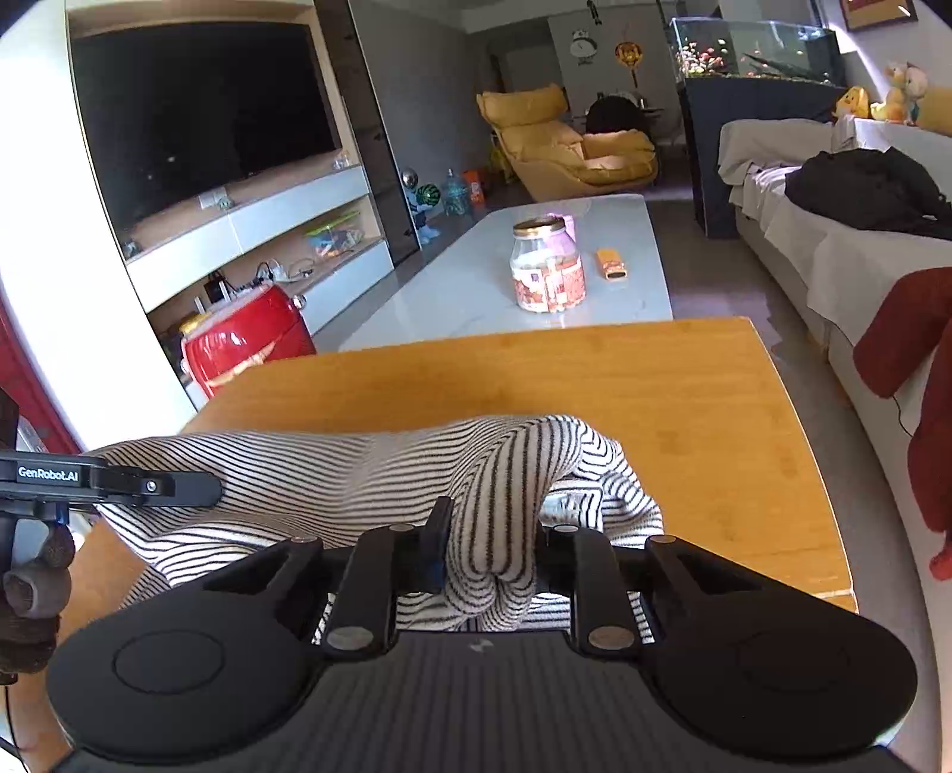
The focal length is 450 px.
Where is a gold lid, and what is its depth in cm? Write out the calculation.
Pixel: (540, 226)
Opposite edges: (513, 233), (565, 221)
Span in pixels = √((565 - 513)² + (233 - 221)²) = 53 px
Real span ≈ 8.3 cm
Depth = focal length × real span / span in pixels = 450 × 8.3 / 53 = 70.5 cm
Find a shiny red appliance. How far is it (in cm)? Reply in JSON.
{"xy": [253, 328], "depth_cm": 72.2}
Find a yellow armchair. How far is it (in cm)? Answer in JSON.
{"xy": [557, 162], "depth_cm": 196.5}
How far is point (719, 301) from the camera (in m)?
1.45
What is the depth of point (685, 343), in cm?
32.4
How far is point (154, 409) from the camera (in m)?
1.33
